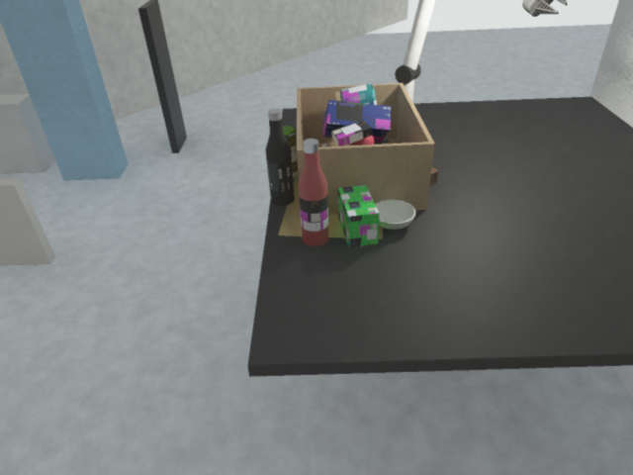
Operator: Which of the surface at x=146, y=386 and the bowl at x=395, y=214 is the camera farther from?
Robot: The surface at x=146, y=386.
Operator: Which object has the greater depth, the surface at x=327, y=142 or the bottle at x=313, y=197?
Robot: The surface at x=327, y=142.
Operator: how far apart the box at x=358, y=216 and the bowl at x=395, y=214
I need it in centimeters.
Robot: 16.2 centimeters.
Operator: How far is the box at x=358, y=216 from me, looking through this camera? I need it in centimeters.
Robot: 99.3 centimeters.
